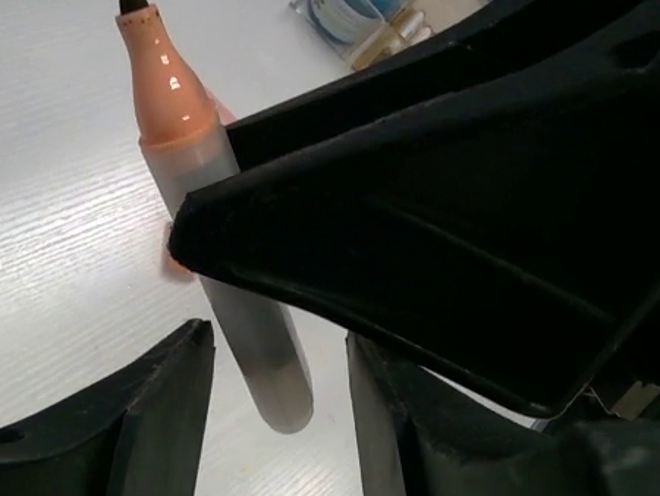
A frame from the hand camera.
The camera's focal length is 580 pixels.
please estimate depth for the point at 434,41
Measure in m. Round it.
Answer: 0.12 metres
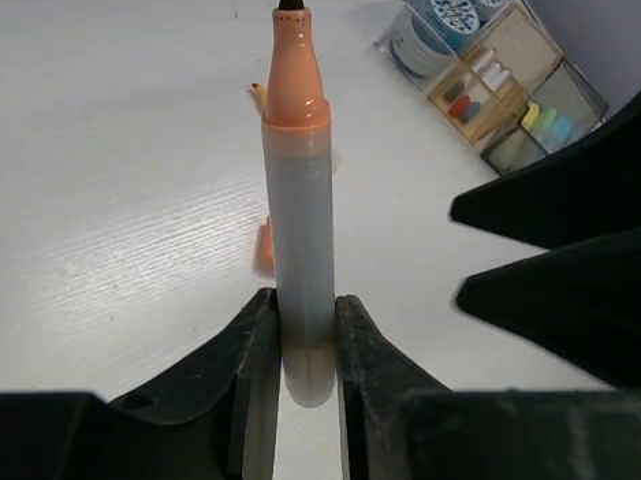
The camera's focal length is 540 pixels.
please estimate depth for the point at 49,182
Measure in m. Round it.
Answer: 0.37 metres
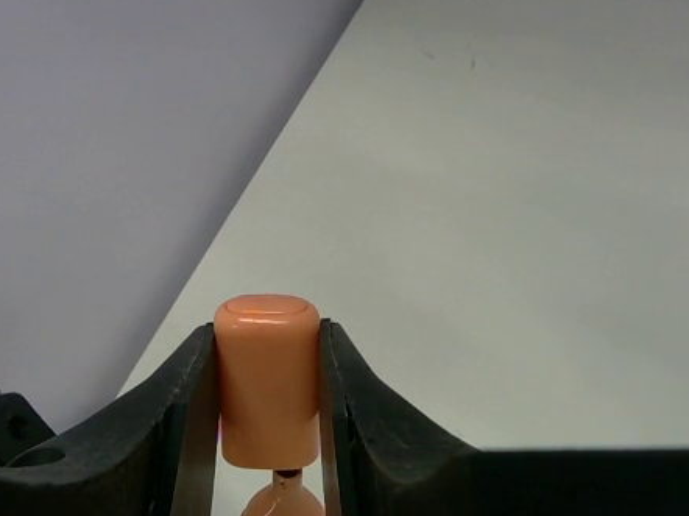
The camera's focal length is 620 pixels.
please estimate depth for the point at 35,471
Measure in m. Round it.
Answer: 0.06 metres
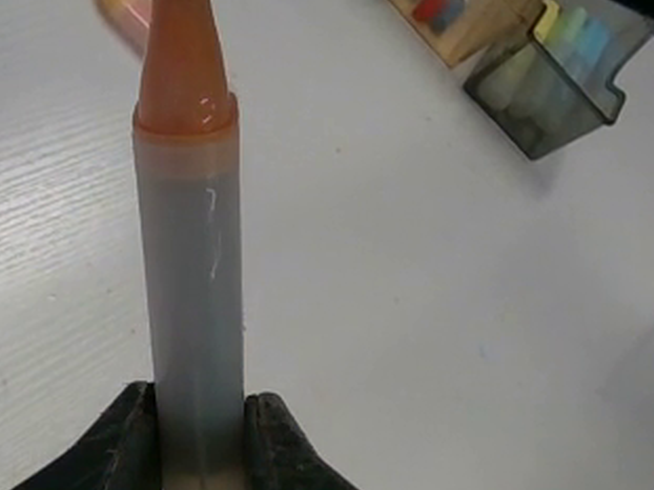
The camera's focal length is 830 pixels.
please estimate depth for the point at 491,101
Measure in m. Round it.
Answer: 0.56 metres
